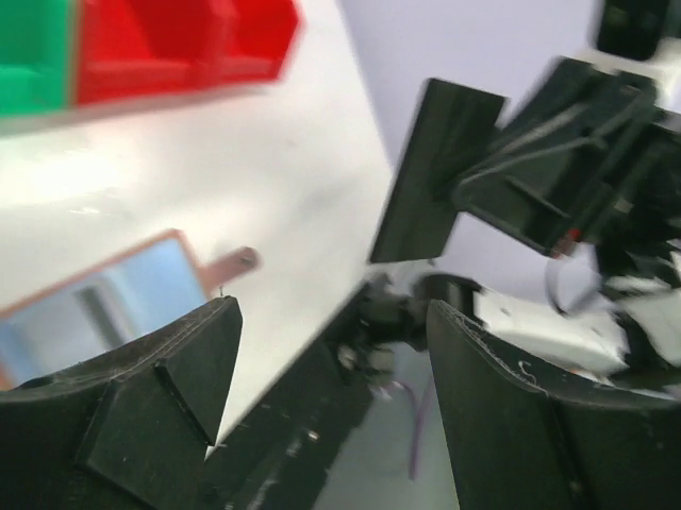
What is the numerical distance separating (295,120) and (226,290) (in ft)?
0.784

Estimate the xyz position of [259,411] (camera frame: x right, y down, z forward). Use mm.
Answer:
(-78, 138, 375)

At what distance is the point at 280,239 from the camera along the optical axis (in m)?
0.440

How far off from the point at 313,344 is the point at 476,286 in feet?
0.669

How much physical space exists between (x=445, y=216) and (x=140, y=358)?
0.511 ft

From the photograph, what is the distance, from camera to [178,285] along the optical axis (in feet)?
1.048

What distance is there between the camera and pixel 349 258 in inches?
21.88

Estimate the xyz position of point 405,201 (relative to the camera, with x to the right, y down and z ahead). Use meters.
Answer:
(0.027, -0.026, 0.185)

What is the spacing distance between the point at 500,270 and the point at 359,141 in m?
0.369

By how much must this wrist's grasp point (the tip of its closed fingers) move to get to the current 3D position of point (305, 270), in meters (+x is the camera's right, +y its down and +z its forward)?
(-0.039, -0.003, 0.319)

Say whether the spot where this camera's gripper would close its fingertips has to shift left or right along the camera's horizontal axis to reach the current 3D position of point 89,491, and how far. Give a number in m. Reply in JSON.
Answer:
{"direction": "left", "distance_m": 0.038}

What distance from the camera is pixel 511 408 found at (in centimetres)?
7.1

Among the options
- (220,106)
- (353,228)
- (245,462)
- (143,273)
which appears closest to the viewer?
(143,273)

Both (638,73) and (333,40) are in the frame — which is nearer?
(638,73)

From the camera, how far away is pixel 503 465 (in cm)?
7.4

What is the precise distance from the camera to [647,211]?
0.926 ft

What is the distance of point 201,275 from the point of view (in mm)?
341

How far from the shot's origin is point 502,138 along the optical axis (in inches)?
8.30

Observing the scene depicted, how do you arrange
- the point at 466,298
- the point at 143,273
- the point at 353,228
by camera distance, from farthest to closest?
the point at 353,228
the point at 466,298
the point at 143,273

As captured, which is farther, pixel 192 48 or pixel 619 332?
pixel 619 332

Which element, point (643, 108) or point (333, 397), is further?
point (333, 397)

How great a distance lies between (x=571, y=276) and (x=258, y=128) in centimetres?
59.6

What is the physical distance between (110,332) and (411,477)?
19.60 inches

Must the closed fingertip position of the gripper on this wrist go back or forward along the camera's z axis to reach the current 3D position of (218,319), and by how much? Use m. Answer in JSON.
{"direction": "back", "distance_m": 0.026}

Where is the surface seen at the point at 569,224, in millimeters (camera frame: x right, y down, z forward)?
(122, -19, 225)

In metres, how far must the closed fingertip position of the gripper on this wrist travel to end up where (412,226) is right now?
0.066

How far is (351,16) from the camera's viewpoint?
0.703 metres
